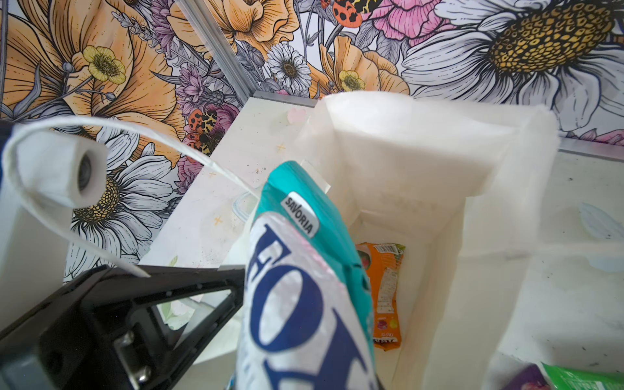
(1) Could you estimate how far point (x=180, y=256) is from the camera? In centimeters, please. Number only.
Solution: 50.0
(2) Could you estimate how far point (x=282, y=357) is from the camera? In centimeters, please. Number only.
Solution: 4.8
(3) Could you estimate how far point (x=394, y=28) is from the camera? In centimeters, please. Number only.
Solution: 34.5
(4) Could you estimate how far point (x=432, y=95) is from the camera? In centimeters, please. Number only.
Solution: 40.7
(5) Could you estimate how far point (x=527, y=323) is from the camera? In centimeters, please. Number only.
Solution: 27.1
